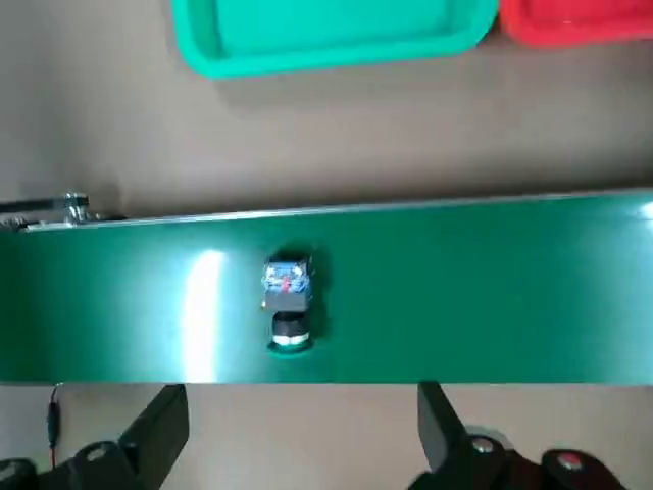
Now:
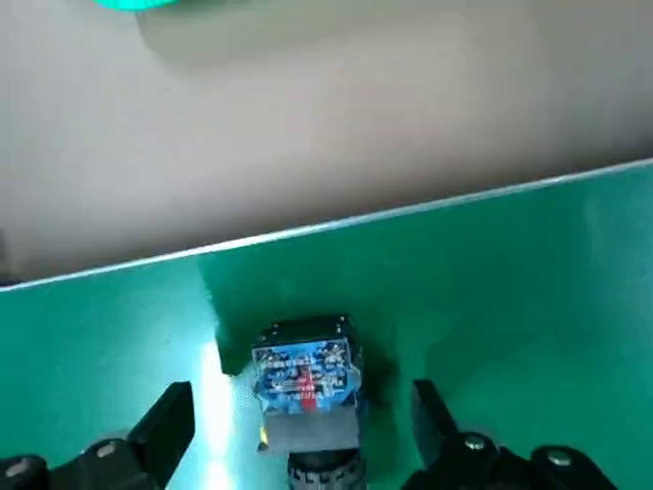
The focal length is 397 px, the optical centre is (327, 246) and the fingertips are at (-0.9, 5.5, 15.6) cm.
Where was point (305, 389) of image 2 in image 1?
[284, 284]
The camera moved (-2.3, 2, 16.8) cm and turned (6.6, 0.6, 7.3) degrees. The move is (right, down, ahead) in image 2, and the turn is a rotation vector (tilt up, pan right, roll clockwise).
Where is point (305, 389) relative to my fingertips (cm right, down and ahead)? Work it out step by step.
Same point in image 1: (284, 284)
Lens distortion: small
Without the rotation = (284, 284) rotated by (-6.6, -0.6, -7.3) degrees = (287, 336)
Parallax in y = 336 - 389 = -53 px
Pixels from centre = 336 - 246 = 90 px
Depth = (focal length * move down - pixels from centre * move ahead) / parallax = (397 * 2 - 90 * 16.8) / (-53) = (794 - 1512) / (-53) = -718 / (-53) = 13.5 cm
Right of the camera = (x - centre x) * depth / focal length = (305 - 327) * 13.5 / 397 = -0.7 cm
Down from the camera = (y - centre y) * depth / focal length = (389 - 246) * 13.5 / 397 = 4.9 cm
From the fingertips = (right, down, depth) - fingertips = (-0.7, 4.9, 13.5) - (-0.9, 5.5, 15.6) = (0.2, -0.6, -2.1) cm
Would closing now pinch that exact spot? yes
